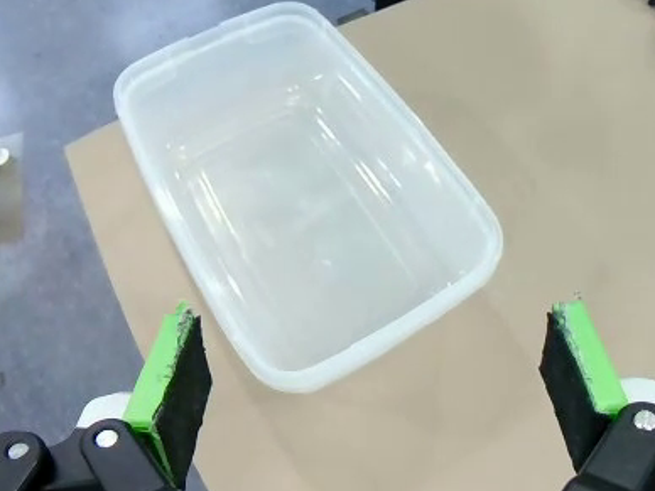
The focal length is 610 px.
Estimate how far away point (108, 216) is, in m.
0.57
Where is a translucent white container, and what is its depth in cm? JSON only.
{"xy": [328, 228], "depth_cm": 56.5}
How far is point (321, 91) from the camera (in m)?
0.61
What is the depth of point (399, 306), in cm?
52.5
